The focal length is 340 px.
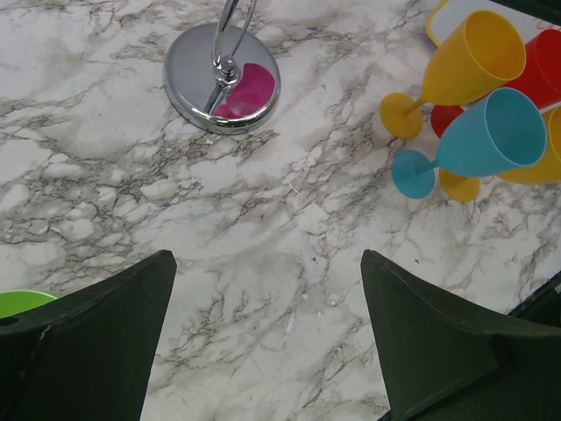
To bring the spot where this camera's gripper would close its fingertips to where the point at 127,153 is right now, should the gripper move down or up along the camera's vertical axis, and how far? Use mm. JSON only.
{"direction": "up", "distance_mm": 89}

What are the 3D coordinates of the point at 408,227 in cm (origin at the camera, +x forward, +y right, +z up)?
(48.4, 17.7, -1.8)

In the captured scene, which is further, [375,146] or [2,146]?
[375,146]

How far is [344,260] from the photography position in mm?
446

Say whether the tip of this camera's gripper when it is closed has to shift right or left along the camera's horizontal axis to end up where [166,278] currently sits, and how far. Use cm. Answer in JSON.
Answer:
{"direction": "left", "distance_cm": 4.1}

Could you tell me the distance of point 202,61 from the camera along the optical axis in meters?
0.418

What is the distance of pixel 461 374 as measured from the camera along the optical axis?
0.068 meters

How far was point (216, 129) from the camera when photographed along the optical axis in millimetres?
421

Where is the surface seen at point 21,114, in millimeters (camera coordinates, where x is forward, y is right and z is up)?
(368, -284, 109)

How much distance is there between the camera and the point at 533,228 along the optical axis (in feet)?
1.815

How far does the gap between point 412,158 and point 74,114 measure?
445 mm

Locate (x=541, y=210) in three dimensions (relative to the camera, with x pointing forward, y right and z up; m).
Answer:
(0.565, 0.429, 0.008)

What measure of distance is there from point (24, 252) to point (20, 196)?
5.8 cm

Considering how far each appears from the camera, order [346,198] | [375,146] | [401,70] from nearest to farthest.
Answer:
[346,198]
[375,146]
[401,70]

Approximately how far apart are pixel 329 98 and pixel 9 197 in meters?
0.401

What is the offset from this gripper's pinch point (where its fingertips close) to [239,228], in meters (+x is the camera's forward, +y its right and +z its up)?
(0.265, -0.046, 0.002)

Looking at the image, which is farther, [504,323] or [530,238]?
[530,238]

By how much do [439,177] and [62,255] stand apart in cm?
50.3

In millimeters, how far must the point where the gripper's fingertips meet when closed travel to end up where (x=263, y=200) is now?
283

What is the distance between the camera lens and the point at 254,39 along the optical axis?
0.447 meters

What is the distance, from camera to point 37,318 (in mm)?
77

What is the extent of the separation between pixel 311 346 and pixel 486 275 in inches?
11.57

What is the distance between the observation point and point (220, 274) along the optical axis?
0.398 m

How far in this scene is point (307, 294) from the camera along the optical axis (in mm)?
423

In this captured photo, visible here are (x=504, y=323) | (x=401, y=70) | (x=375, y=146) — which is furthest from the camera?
(x=401, y=70)

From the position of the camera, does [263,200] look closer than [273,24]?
Yes

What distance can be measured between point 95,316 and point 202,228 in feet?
1.044
